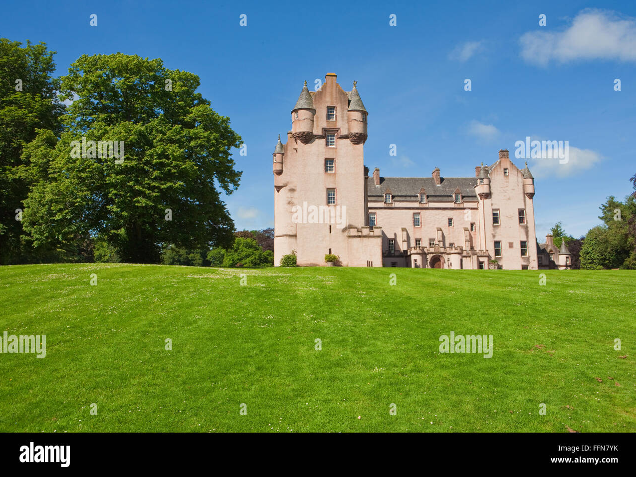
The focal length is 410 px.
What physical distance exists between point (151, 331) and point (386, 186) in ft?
192

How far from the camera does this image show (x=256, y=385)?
14574 mm

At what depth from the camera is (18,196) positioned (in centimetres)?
3856

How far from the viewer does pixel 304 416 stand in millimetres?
12797

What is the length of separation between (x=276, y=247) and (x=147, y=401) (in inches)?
1667

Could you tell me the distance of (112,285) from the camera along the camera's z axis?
1031 inches

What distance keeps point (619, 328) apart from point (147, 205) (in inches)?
1319

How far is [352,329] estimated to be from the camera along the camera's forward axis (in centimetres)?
1978

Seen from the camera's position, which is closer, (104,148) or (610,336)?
(610,336)

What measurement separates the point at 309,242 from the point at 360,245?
5954mm

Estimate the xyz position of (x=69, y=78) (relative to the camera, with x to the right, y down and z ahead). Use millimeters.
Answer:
(-23123, -14854, 38422)

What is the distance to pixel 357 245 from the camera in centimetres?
4749

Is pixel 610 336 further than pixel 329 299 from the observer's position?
No

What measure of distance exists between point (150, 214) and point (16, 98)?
19.1 metres

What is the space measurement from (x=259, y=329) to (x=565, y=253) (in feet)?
217

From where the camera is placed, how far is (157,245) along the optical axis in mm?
43784

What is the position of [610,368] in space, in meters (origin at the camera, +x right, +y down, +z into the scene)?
(11.34, 5.04, 15.99)

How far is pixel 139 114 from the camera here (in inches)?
1542

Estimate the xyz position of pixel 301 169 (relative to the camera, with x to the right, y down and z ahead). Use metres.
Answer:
(-1.94, -8.11, 48.85)
